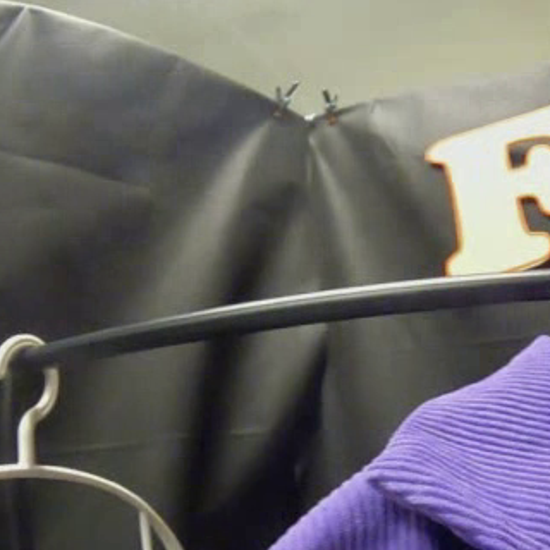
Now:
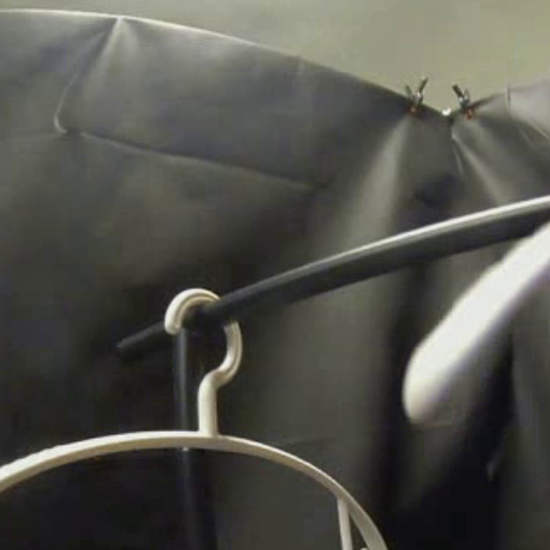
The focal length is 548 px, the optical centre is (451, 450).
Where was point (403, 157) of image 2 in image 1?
[253, 165]
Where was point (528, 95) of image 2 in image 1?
[391, 108]
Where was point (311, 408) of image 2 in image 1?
[125, 416]
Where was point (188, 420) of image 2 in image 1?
[10, 450]
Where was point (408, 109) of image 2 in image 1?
[271, 113]
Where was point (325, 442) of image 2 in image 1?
[136, 448]
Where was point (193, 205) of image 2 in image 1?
[43, 211]
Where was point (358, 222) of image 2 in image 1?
[195, 232]
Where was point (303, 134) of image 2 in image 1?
[159, 140]
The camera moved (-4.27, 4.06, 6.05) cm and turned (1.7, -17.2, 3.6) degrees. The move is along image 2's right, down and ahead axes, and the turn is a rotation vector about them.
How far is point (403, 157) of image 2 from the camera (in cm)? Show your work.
In image 1: (253, 165)
Lens distortion: too large to triangulate
Depth by eye ≈ 78.8 cm
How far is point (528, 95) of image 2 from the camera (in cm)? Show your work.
In image 1: (391, 108)
Lens distortion: too large to triangulate
Depth by eye ≈ 81.2 cm
